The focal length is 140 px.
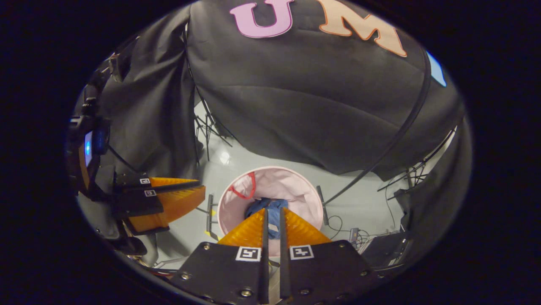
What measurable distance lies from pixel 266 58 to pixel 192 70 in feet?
1.569

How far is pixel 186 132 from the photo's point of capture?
0.752 metres

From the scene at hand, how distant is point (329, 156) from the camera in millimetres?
781

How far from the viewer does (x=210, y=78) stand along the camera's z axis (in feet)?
1.836

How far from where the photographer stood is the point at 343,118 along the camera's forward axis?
0.496m

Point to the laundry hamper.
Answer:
(291,186)

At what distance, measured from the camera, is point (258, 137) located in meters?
0.859

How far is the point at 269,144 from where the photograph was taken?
2.936ft

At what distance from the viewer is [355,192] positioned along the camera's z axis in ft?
3.026

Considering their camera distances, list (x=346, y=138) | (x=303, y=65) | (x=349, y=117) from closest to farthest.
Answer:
(x=303, y=65) < (x=349, y=117) < (x=346, y=138)

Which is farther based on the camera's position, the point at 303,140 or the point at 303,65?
the point at 303,140

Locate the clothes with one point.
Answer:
[272,209]

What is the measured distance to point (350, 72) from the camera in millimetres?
330

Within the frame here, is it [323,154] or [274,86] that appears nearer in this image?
[274,86]

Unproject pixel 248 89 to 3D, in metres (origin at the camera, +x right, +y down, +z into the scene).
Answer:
(-0.106, -0.350, 0.552)

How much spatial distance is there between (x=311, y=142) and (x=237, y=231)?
27.16 inches

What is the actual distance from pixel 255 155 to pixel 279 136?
0.382 meters

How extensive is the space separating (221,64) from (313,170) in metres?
1.023

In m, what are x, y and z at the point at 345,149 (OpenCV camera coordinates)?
(0.401, -0.037, 0.654)
